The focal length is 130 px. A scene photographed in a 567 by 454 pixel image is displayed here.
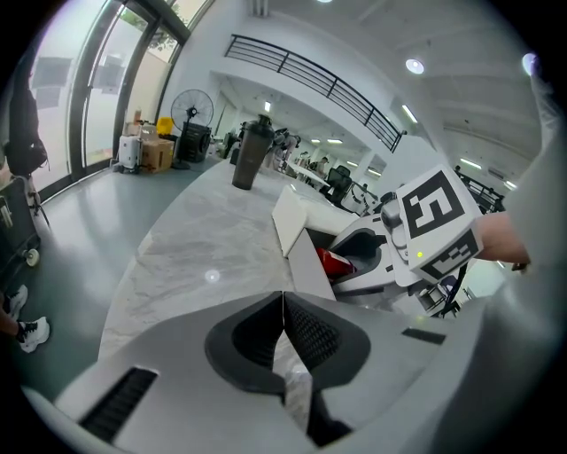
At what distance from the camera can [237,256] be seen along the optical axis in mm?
184

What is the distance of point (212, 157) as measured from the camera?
132.91 inches

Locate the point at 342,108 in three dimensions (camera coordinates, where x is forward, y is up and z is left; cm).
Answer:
(283.2, 332.6, -169.5)

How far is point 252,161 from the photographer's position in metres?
0.353

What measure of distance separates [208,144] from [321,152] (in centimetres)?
453.2

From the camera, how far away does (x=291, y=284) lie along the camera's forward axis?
182mm

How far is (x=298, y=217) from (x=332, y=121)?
4.379m

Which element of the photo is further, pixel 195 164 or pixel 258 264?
pixel 195 164

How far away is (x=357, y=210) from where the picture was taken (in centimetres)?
392.6

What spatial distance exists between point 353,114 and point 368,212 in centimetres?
300.3

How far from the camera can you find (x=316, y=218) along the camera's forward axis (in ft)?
0.685

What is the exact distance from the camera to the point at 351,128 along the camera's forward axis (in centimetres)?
315.0

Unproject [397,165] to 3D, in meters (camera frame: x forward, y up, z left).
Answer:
(3.303, 2.001, -3.720)

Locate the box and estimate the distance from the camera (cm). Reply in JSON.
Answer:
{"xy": [306, 266], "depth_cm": 16.8}

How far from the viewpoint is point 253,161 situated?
354mm

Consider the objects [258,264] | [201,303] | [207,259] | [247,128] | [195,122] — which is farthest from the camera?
[195,122]

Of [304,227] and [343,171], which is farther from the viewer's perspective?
[343,171]

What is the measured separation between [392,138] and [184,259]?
19.932 feet
